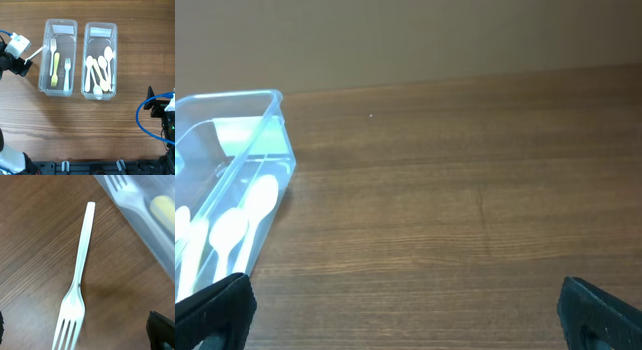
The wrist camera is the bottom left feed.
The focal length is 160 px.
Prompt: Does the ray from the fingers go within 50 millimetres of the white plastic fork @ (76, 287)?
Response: yep

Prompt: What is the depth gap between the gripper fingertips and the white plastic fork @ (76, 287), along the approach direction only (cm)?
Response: 7.7 centimetres

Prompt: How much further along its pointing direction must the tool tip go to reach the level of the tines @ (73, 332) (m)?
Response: 0.049 metres

